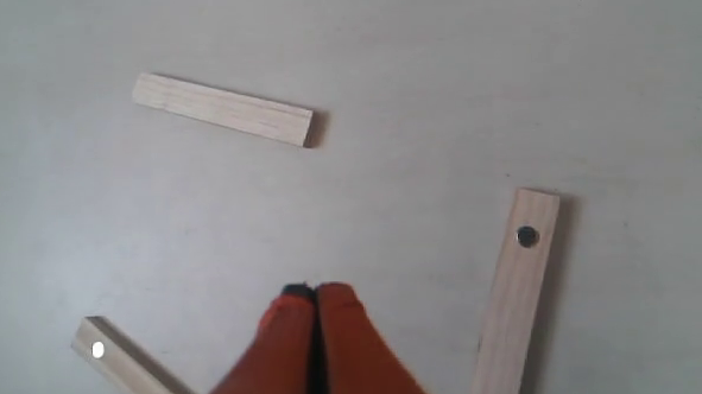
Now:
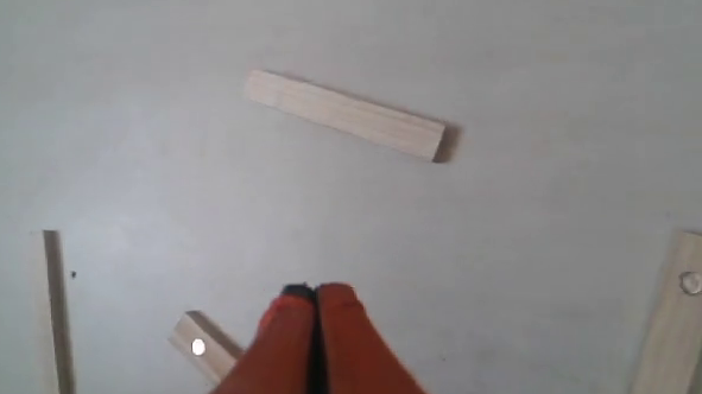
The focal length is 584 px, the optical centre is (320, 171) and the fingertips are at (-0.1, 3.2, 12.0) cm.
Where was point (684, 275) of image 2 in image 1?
[521, 230]
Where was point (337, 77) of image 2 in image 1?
[219, 75]
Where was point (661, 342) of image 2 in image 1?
[504, 295]
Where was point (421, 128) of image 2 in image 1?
[292, 116]
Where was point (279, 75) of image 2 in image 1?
[166, 76]
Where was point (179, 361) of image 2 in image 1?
[82, 366]
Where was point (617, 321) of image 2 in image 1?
[466, 279]
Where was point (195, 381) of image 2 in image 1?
[98, 384]
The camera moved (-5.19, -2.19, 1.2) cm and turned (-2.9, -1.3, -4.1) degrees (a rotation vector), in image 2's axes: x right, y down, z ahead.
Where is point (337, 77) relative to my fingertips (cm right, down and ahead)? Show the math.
In image 1: (219, 75)
Lens distortion: small
With the camera's turn undone = (219, 75) rotated by (2.9, 1.3, 4.1) degrees = (240, 38)
Shift in x = 240 - 337 = -97 px
Pixels from centre = 240 - 320 = -80 px
Depth = (focal length × move right - pixels from centre × move ahead) / shift = (584 × (-5.19) - (-80) × 1.2) / (-97) = (-3030.96 - (-96)) / (-97) = -2934.96 / (-97) = 30.3 cm
Right of the camera = (x - centre x) × depth / focal length = (337 - 320) × 30.3 / 584 = 0.9 cm
Down from the camera = (y - centre y) × depth / focal length = (77 - 171) × 30.3 / 584 = -4.9 cm
From the fingertips = (right, down, depth) - fingertips = (0.9, -4.9, 30.3) - (-0.1, 3.2, 12.0) = (1.0, -8.1, 18.3) cm
Between the fingers? no
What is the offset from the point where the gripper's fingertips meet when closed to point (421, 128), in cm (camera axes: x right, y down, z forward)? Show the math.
In image 1: (292, 116)
Lens distortion: small
With the camera's turn undone = (292, 116) rotated by (2.9, 1.3, 4.1) degrees = (310, 85)
Shift in x = 310 - 421 = -111 px
Pixels from centre = 310 - 320 = -10 px
Depth = (focal length × move right - pixels from centre × move ahead) / shift = (584 × (-5.19) - (-10) × 1.2) / (-111) = (-3030.96 - (-12)) / (-111) = -3018.96 / (-111) = 27.2 cm
Right of the camera = (x - centre x) × depth / focal length = (421 - 320) × 27.2 / 584 = 4.7 cm
Down from the camera = (y - centre y) × depth / focal length = (128 - 171) × 27.2 / 584 = -2.0 cm
From the fingertips = (right, down, depth) - fingertips = (4.7, -2.0, 27.2) - (-0.1, 3.2, 12.0) = (4.8, -5.2, 15.2) cm
Between the fingers? no
